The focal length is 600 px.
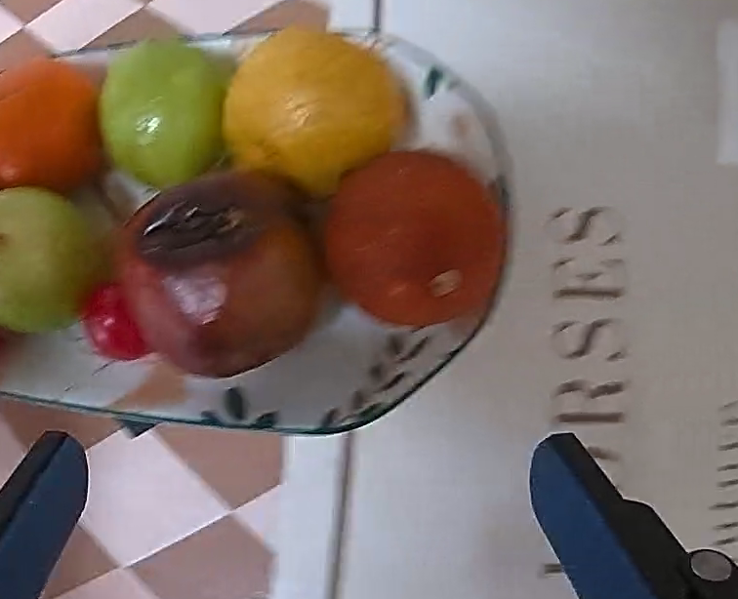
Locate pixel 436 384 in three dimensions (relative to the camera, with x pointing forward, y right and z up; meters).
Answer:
(0.217, 0.025, -0.031)

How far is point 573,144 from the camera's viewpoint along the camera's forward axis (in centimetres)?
23.9

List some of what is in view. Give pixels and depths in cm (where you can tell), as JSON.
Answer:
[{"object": "glass plate", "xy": [408, 380]}, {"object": "dark pomegranate", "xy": [218, 280], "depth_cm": 16.2}]

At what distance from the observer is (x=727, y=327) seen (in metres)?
0.21

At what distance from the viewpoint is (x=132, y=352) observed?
20.5 cm

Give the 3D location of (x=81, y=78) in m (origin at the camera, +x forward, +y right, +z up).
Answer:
(0.216, -0.117, 0.091)

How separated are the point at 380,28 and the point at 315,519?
214 mm

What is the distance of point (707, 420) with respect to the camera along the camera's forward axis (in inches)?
8.07

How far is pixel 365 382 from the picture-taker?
0.20 meters

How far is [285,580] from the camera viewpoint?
0.20 metres

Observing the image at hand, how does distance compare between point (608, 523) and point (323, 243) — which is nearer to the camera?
point (608, 523)

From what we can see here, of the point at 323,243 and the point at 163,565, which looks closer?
the point at 323,243

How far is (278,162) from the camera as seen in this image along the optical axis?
187 millimetres

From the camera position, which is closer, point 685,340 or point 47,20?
point 685,340

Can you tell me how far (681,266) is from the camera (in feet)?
0.73

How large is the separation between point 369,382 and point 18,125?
16.6cm

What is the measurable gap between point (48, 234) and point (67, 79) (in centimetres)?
7.5

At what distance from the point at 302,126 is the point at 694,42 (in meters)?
0.21
